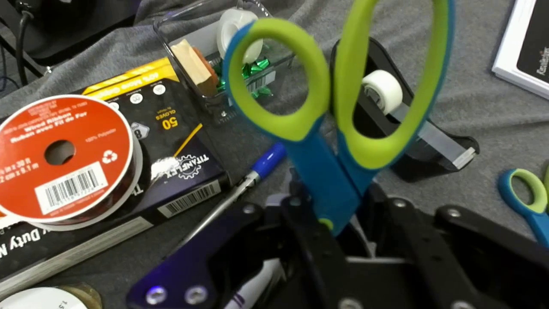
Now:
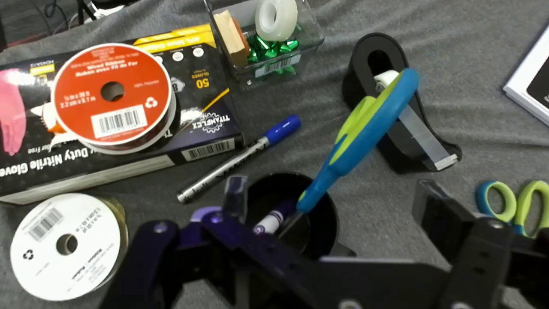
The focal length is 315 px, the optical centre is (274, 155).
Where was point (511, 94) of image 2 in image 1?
[502, 74]
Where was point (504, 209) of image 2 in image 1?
[533, 198]
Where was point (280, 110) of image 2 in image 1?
[264, 137]
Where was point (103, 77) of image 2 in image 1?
[46, 137]
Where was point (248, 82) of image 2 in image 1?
[223, 114]
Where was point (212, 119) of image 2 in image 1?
[188, 162]
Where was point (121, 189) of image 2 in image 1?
[92, 269]
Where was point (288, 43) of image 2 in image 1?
[258, 63]
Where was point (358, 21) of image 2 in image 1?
[326, 30]
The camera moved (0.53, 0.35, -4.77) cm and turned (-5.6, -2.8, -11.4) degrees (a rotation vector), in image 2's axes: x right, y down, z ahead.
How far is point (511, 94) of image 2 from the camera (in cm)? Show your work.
Match in image 1: (502, 74)
Lens distortion: small
Without the rotation = (502, 74) rotated by (5.6, 2.8, 11.4) degrees = (548, 88)
Shift in x = 548 - 511 = 37 px
Pixels from centre = 548 - 274 = 274 px
Depth = (focal length · move right - pixels from centre · move ahead) / shift = (315 · 0.53 - 274 · (-4.77)) / 37 = (166.95 - (-1306.98)) / 37 = 1473.93 / 37 = 39.8 cm
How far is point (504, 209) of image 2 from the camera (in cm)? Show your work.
Match in image 1: (533, 198)
Lens distortion: small
Without the rotation = (533, 198) rotated by (5.6, 2.8, 11.4) degrees = (544, 221)
Shift in x = 544 - 504 = 40 px
Pixels from centre = 544 - 274 = 270 px
Depth = (focal length · move right - pixels from centre · move ahead) / shift = (315 · 0.53 - 270 · (-4.77)) / 40 = (166.95 - (-1287.9)) / 40 = 1454.85 / 40 = 36.4 cm
